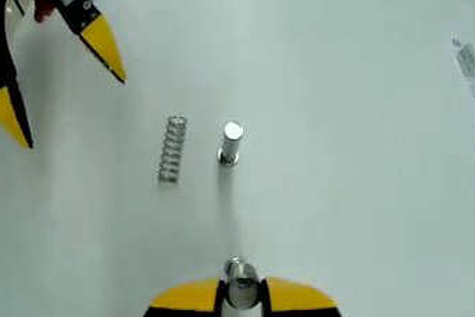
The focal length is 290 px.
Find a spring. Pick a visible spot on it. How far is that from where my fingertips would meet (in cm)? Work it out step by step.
Where the fingertips would meet: pixel (252, 275), depth: about 12.5 cm
Spring: pixel (175, 128), depth: about 23.6 cm
Forward = object depth - fingertip depth = 23.6 - 12.5 = 11.1 cm
Right of the fingertips: about -6.0 cm
Down from the fingertips: about -7.2 cm
Distance = sqrt(forward^2 + right^2 + down^2) = sqrt(11.1^2 + (-6.0)^2 + (-7.2)^2) = 14.5 cm
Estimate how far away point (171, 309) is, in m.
0.076
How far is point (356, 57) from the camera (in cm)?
29.1
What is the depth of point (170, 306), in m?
0.077
